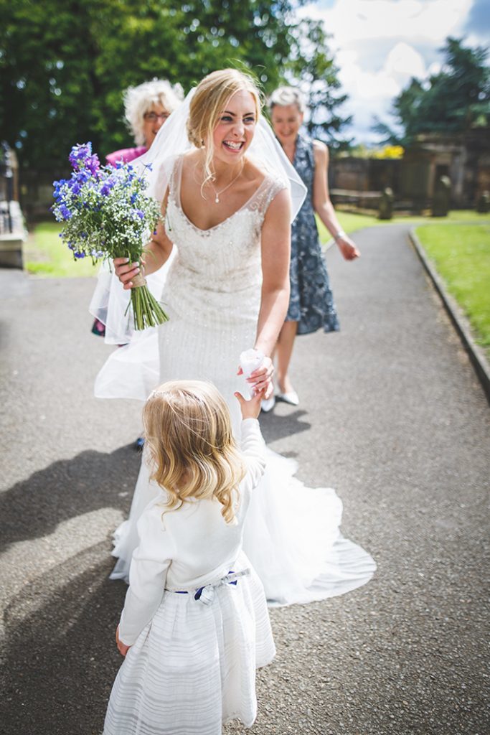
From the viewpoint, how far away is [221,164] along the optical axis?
2982 mm

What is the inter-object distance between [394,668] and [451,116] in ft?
175

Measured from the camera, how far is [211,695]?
205 cm

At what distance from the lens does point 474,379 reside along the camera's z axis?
6395 millimetres

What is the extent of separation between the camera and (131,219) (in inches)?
99.8

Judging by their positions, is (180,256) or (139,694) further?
(180,256)

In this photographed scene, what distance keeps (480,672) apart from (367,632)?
51 cm

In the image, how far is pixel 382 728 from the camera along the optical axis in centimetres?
234

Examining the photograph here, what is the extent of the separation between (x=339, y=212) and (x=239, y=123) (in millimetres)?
29794

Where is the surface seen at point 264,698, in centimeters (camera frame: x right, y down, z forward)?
(8, 138, 248)

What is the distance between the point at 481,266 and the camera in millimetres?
12555

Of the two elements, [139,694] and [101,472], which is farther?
[101,472]

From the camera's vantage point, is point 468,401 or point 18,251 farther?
point 18,251

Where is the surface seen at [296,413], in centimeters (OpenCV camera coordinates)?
(47, 42, 541)

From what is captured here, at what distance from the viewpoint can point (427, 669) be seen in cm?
262

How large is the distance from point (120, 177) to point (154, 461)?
126 cm

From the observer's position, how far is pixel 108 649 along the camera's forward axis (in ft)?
8.87

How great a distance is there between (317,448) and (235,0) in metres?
24.8

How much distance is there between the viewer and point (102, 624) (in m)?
2.85

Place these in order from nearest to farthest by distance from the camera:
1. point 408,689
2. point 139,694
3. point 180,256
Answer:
point 139,694 → point 408,689 → point 180,256

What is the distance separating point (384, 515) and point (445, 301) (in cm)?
644

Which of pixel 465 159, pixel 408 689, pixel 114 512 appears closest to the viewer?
pixel 408 689

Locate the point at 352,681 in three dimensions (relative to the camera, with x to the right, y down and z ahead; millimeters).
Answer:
(462, 1348, 2553)
